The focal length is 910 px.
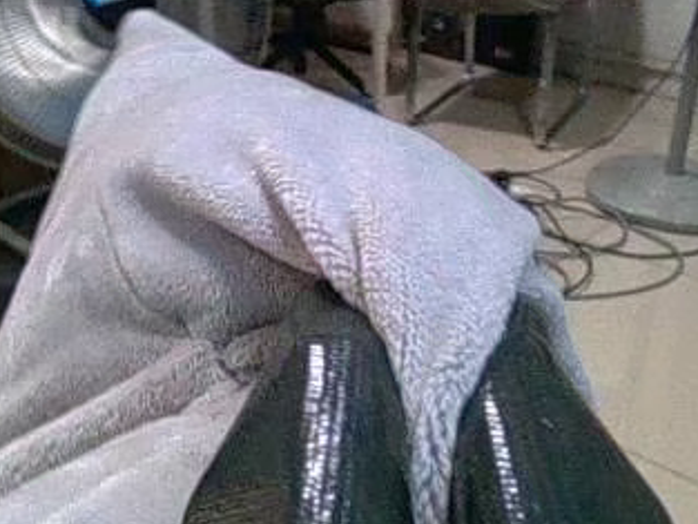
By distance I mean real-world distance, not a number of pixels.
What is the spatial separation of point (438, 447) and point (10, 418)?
0.080 metres

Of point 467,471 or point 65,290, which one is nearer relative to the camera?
point 467,471

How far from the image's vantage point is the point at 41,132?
1.024 m

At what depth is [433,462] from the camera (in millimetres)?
69

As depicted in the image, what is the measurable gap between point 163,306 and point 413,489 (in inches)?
2.24

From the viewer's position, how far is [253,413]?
0.072 meters

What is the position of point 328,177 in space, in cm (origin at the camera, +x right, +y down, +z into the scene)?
(-0.2, -0.9, 9.9)

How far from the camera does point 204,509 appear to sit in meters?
0.066

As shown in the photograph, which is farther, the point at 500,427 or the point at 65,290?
the point at 65,290

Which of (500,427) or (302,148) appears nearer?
(500,427)

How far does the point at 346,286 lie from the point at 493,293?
13 millimetres

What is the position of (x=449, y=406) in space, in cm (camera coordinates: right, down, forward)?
(0.8, 1.1, 7.1)

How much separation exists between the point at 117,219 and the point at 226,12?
1.041 meters

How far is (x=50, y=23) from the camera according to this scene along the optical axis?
1011mm

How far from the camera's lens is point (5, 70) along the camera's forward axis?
0.993m

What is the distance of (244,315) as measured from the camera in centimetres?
11.0

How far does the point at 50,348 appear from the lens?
127 mm

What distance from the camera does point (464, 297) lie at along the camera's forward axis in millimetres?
81

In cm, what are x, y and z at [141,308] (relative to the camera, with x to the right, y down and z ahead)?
(-2.7, 0.6, 11.7)

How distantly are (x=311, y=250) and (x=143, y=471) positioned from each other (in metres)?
0.027

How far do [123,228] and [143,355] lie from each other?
0.056 feet
